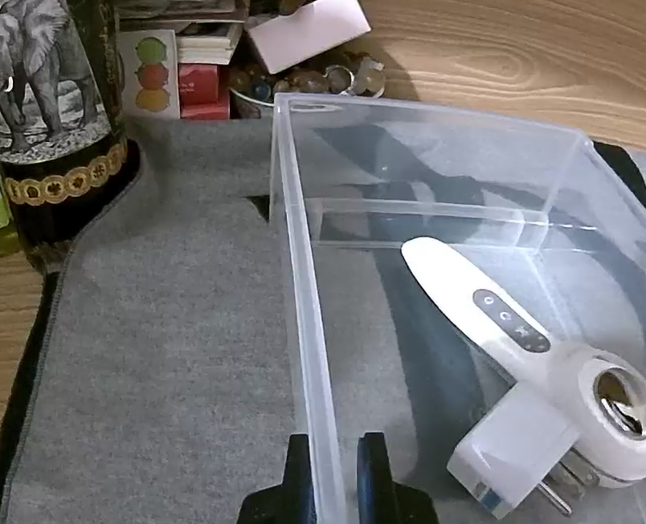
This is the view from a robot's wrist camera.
Prompt: I want to know how far the spot at (460, 461) is from the camera.
Response: Maybe 146 millimeters.

Prompt: Which one's nearer, the spot at (253, 451) or the spot at (546, 453)?
Response: The spot at (546, 453), I think.

Prompt: depth from camera for the spot at (213, 229)
Response: Estimated at 252 millimeters.

Prompt: How much depth separates the spot at (315, 344) from the spot at (176, 416)?
Response: That's about 62 millimeters.

